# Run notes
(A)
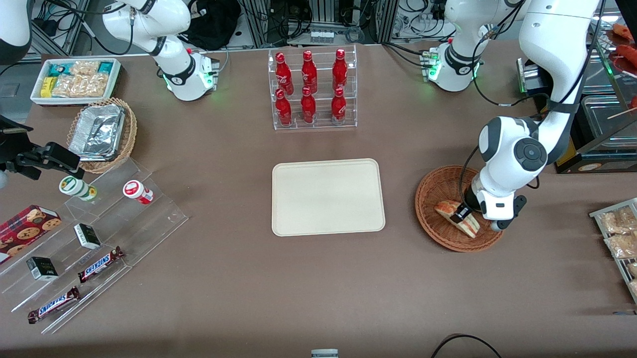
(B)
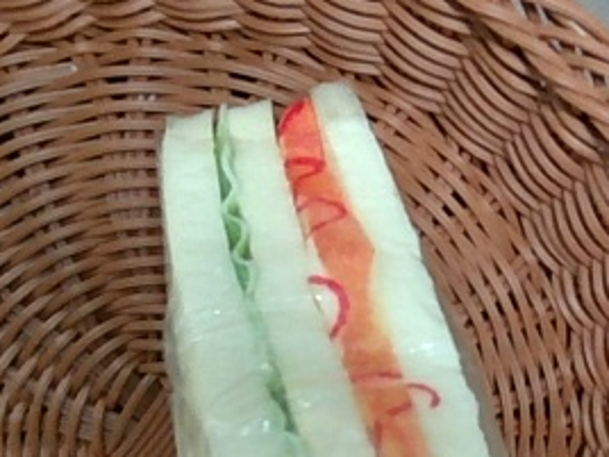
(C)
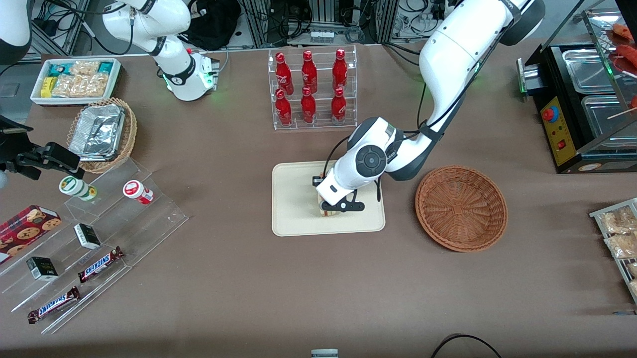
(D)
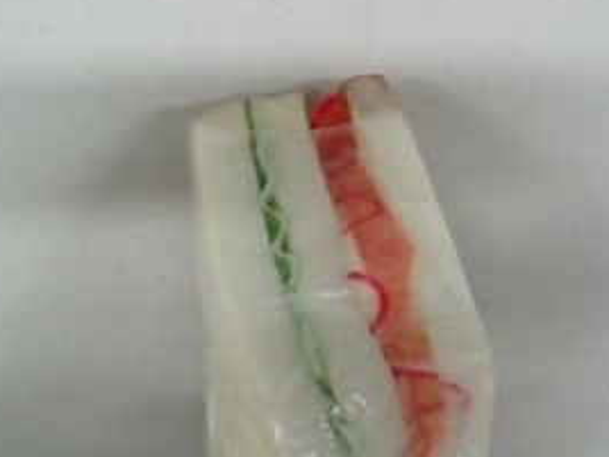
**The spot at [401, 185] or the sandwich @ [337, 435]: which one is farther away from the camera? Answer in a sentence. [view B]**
Of the spot at [401, 185] and the sandwich @ [337, 435], the more remote from the camera is the spot at [401, 185].

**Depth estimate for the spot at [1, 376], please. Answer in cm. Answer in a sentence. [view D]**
Judging by eye, the spot at [1, 376] is 23.4 cm from the camera.

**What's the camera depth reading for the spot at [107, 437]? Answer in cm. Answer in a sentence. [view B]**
Relative to the camera, the spot at [107, 437] sits at a depth of 24.8 cm.

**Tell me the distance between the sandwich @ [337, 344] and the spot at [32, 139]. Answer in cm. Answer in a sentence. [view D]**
The 3D distance between the sandwich @ [337, 344] and the spot at [32, 139] comes to 9.5 cm.

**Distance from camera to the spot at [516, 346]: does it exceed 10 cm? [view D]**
Yep.

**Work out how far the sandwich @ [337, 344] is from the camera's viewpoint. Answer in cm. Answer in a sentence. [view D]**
Looking through the camera, the sandwich @ [337, 344] is about 16.7 cm away.

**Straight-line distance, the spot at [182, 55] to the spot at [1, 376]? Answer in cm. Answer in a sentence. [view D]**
A string stretched from the spot at [182, 55] to the spot at [1, 376] would measure 9.3 cm.

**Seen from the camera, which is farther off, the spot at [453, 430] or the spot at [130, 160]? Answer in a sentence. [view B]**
Between the spot at [453, 430] and the spot at [130, 160], the object deeper in the scene is the spot at [130, 160].

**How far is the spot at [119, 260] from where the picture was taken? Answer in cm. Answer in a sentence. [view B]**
From where the picture was taken, the spot at [119, 260] is about 24.3 cm away.

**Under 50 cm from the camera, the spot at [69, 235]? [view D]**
Yep.

